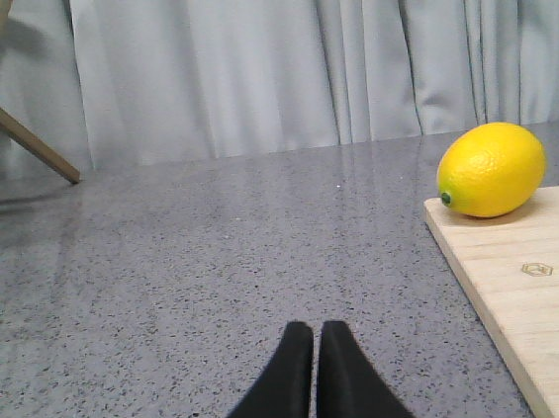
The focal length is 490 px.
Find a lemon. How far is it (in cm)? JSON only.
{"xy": [492, 170], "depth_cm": 33.8}
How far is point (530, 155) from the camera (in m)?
0.344
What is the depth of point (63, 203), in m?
0.599
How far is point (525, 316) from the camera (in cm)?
25.0
